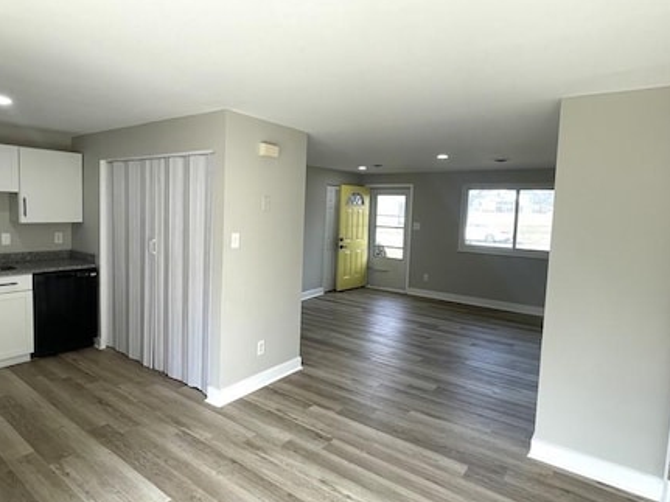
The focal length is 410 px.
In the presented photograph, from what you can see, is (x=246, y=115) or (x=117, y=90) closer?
(x=117, y=90)

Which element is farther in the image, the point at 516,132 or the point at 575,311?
the point at 516,132

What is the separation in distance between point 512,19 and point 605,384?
2.14 meters

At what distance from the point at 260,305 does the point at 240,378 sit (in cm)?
61

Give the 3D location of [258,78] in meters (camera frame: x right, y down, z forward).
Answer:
(-0.44, -0.99, 2.30)

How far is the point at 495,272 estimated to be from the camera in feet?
23.2

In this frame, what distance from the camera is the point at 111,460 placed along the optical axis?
95.7 inches

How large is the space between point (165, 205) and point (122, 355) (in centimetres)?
168

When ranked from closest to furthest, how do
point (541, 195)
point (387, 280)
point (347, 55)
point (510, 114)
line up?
1. point (347, 55)
2. point (510, 114)
3. point (541, 195)
4. point (387, 280)

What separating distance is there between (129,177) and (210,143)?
1240 millimetres

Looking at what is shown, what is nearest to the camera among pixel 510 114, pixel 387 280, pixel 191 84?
pixel 191 84

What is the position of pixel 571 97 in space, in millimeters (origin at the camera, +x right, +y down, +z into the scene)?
(1391, -920, 2529)

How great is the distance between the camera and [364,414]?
10.6 ft

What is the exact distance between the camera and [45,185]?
3.93 metres

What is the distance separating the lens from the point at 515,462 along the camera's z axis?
2730 mm

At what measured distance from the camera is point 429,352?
186 inches

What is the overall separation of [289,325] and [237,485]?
169 centimetres

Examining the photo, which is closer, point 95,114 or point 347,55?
point 347,55

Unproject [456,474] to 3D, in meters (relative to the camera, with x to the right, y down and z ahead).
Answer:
(0.71, 1.33, 2.56)

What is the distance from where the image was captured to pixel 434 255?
7617mm

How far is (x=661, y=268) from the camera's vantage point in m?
2.38

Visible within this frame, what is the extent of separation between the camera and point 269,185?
3.45 metres

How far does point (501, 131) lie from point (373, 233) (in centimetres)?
473
